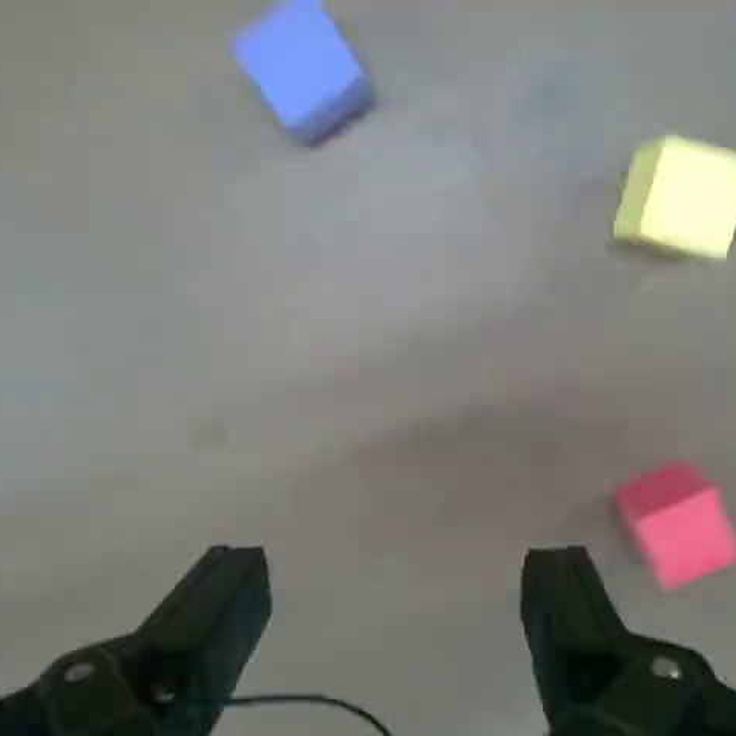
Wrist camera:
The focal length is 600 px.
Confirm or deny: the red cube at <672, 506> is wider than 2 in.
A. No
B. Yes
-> B
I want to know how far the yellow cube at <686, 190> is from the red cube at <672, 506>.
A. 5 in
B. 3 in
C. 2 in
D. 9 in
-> D
